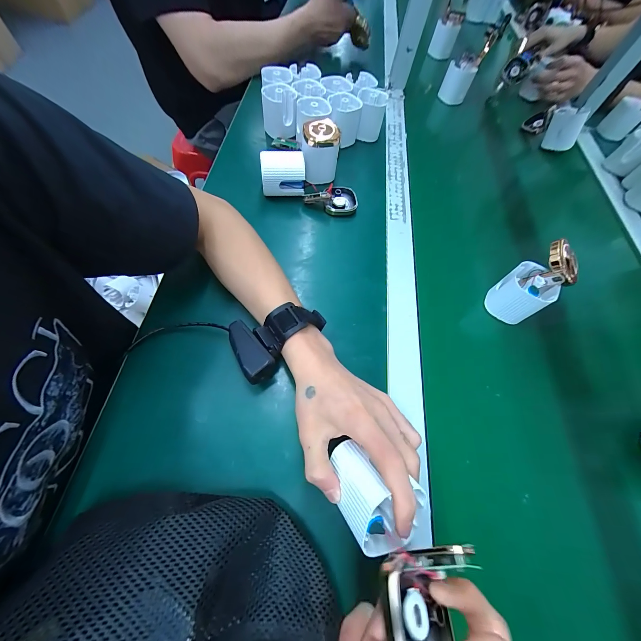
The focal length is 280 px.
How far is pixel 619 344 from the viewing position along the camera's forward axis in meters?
0.654

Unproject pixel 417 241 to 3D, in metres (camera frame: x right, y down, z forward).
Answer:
(0.386, -0.314, 1.097)

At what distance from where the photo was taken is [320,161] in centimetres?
44.6

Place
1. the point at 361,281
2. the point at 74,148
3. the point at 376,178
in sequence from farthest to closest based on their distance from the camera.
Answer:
the point at 376,178
the point at 361,281
the point at 74,148

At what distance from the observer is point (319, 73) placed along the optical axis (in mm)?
501

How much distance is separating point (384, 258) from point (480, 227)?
773 millimetres

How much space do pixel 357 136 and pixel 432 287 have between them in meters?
0.798

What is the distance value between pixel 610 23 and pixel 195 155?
137.4 cm

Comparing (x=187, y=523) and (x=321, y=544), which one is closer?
(x=187, y=523)

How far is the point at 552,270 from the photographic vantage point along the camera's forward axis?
0.339 meters

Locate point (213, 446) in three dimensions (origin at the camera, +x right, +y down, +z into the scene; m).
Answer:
(-0.115, 0.135, 0.296)

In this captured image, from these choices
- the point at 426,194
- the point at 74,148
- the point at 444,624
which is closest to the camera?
the point at 444,624

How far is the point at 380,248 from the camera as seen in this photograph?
0.394 metres

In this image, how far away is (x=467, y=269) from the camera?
1069mm

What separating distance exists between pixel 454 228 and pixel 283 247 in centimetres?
83.1

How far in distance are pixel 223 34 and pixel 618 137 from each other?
869 millimetres

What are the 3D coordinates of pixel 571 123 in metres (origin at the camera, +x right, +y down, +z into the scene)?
(0.490, -0.384, 0.538)

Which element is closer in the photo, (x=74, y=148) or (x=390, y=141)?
(x=74, y=148)

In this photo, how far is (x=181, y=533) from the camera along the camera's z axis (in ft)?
0.735

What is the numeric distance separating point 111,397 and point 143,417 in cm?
4.0

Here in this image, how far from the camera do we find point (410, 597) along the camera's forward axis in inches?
6.50

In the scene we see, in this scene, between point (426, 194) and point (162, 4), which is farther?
point (426, 194)

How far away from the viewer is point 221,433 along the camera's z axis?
303 mm
